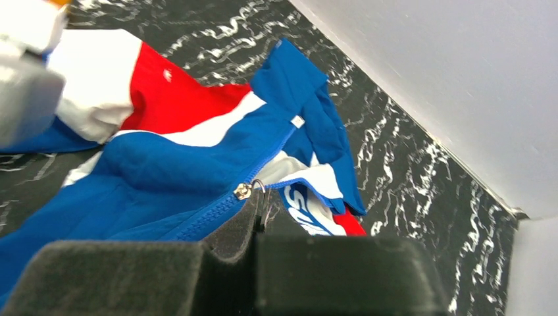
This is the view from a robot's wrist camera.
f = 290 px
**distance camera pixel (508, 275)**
I'd say 543 millimeters.

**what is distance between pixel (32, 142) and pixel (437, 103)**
My estimate is 675 millimeters.

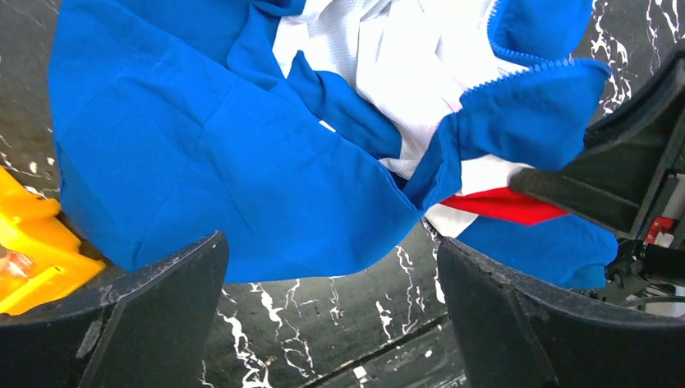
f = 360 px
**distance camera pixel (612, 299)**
I'd say 430 millimeters.

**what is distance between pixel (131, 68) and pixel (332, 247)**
My estimate is 168 millimeters.

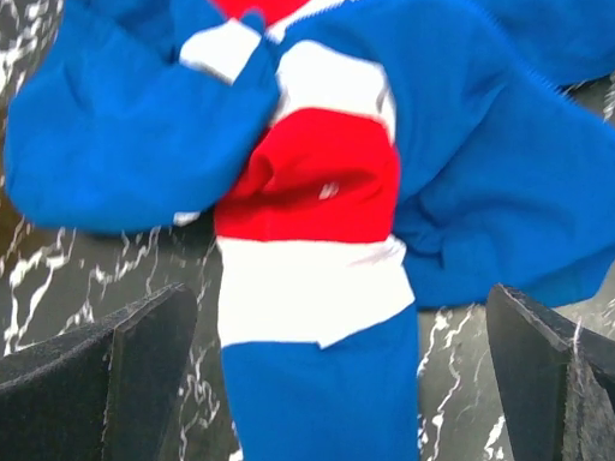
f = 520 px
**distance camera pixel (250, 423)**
I'd say 349 millimeters.

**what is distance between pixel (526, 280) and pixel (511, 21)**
My estimate is 172 millimeters.

